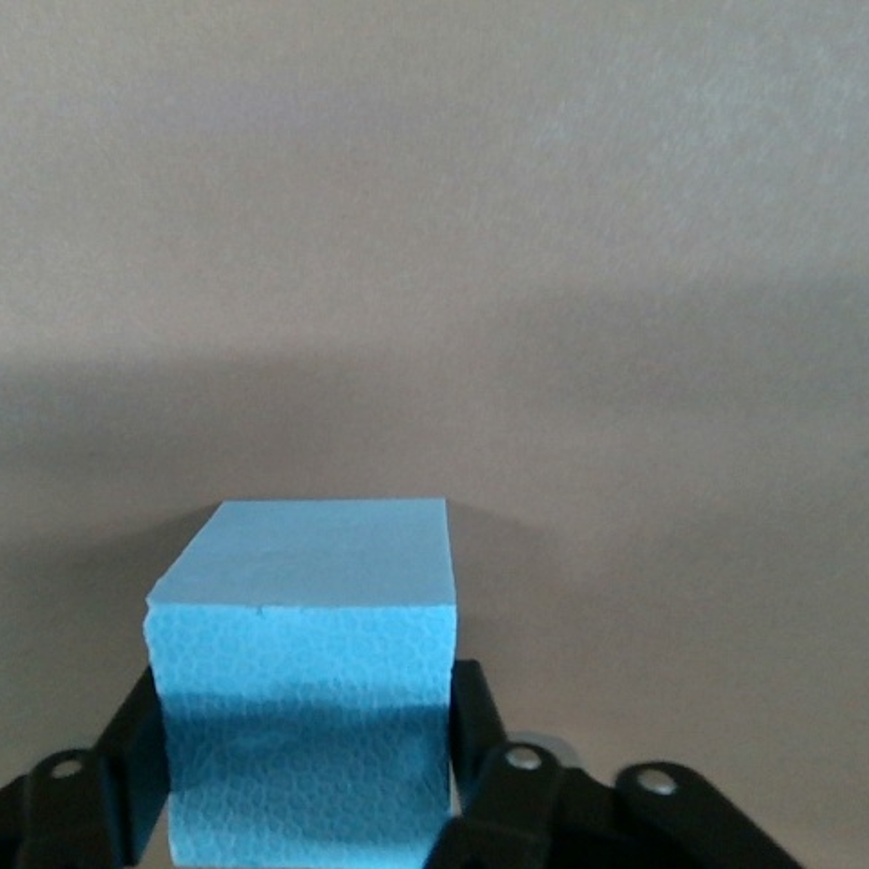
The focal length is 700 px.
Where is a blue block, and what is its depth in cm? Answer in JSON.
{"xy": [303, 623], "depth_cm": 12.3}
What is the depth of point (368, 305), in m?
0.17
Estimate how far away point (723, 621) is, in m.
0.18
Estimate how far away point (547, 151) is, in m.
0.16
